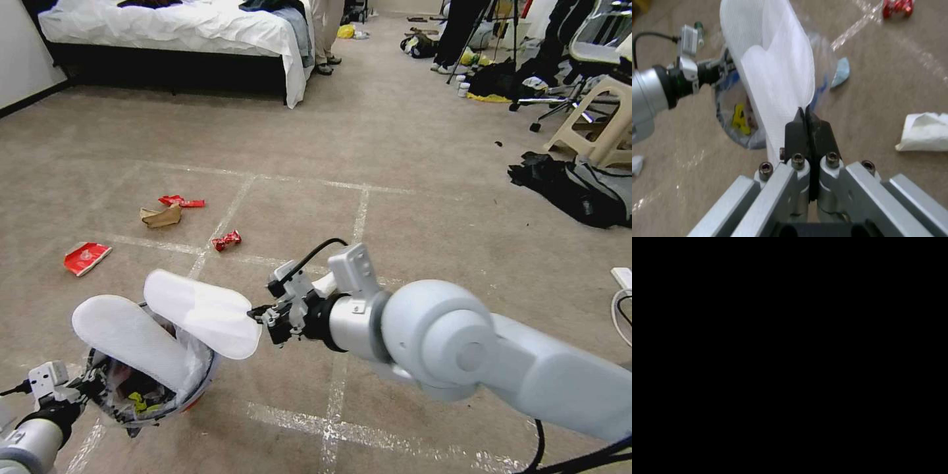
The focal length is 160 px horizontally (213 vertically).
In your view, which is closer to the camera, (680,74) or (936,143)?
(680,74)

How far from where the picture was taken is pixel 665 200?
735 mm

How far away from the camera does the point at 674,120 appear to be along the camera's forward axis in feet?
2.984

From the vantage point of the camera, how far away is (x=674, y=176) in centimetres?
77.1

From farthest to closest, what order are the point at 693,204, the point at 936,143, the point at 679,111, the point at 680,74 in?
the point at 679,111 → the point at 693,204 → the point at 936,143 → the point at 680,74

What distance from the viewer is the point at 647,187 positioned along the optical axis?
0.793 m

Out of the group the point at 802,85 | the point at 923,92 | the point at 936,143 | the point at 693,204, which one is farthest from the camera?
the point at 693,204

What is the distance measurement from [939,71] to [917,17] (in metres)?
0.219

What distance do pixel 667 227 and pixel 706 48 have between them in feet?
2.592

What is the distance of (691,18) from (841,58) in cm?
123.4

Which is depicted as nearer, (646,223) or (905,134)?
(905,134)

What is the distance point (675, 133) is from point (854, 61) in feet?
3.135

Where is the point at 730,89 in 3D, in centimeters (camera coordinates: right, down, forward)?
(-14.5, -5.0, 38.7)

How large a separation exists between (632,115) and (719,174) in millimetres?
435

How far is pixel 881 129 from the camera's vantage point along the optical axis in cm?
56.7

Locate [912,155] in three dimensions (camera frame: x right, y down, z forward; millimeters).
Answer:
(393, 91, 511)

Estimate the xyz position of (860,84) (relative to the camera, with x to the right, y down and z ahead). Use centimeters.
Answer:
(28.6, -9.9, 65.0)

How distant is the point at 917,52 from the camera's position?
0.626 metres

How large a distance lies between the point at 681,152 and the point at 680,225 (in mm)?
269

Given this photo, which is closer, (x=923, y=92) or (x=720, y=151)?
(x=923, y=92)

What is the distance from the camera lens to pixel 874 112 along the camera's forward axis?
59.4 centimetres

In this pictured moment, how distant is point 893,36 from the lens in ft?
2.237

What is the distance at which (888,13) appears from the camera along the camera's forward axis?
70.4cm
